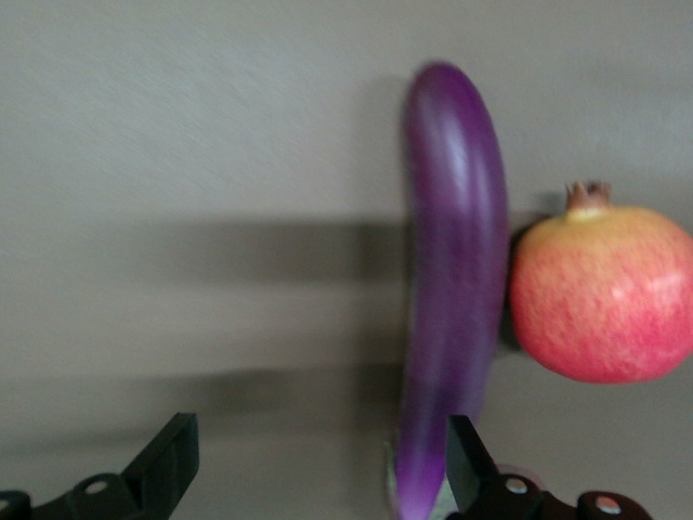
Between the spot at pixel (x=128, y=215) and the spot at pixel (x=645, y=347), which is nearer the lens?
spot at pixel (x=645, y=347)
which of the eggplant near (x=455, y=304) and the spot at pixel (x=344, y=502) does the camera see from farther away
spot at pixel (x=344, y=502)
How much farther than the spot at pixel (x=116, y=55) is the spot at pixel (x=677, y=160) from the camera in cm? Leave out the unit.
4.7
